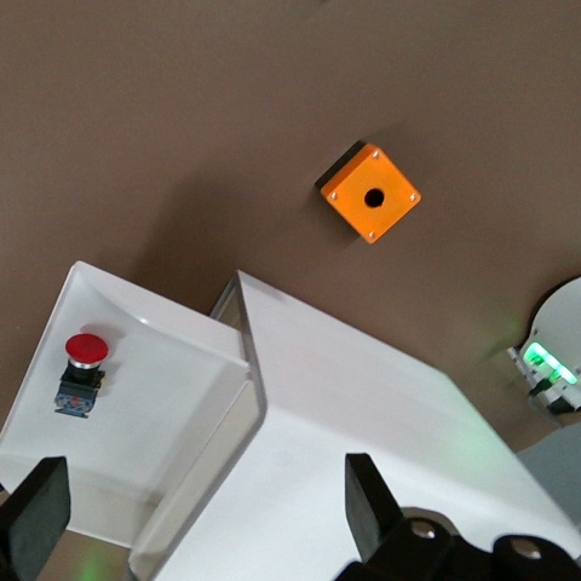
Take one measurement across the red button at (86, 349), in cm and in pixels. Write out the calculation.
True size ≈ 3.7 cm
Endpoints: (65, 349), (108, 349)
Size in the image = 108 - 65 = 43 px
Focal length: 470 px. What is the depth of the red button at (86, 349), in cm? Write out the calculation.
Depth = focal length × true size / size in the image = 470 × 3.7 / 43 = 40.4 cm
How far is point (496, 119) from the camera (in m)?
0.527
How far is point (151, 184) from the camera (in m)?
0.539
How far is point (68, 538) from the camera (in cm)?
78.3
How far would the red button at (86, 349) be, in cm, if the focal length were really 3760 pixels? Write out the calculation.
Depth = focal length × true size / size in the image = 3760 × 3.7 / 43 = 323.5 cm
